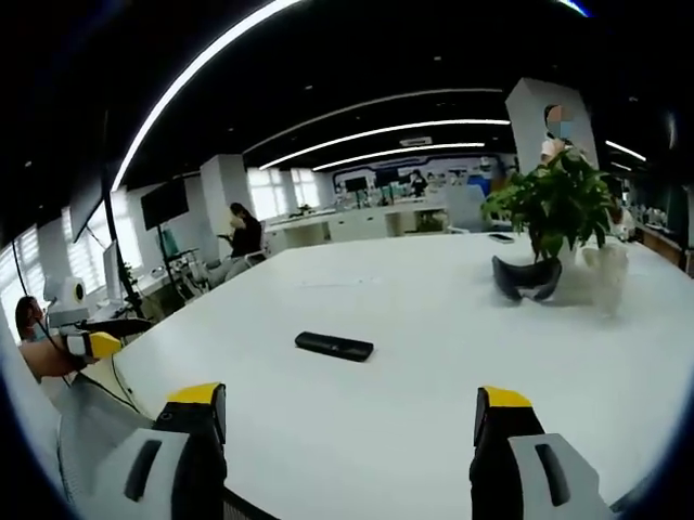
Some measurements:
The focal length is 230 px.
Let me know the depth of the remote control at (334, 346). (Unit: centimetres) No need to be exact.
38 centimetres.
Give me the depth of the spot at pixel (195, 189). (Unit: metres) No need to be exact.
3.04 metres.
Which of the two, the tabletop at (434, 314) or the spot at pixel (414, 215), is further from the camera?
The spot at pixel (414, 215).
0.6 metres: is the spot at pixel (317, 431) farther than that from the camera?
No.
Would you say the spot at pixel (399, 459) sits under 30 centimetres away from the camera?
Yes.
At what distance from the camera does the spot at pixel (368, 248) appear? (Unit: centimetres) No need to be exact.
99 centimetres.
